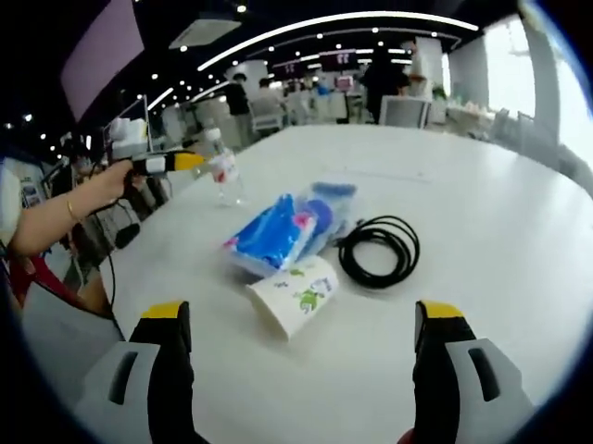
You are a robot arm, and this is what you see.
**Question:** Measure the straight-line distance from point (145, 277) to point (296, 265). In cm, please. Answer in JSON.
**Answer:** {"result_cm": 31.0}

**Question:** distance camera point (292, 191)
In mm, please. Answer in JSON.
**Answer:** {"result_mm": 437}

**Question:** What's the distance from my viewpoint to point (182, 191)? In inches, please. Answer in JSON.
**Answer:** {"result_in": 23.0}

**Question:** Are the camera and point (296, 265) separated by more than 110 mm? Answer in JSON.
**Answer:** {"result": true}

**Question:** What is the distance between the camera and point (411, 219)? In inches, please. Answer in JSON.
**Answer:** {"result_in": 11.6}

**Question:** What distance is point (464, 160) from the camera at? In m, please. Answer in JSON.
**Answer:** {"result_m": 0.450}

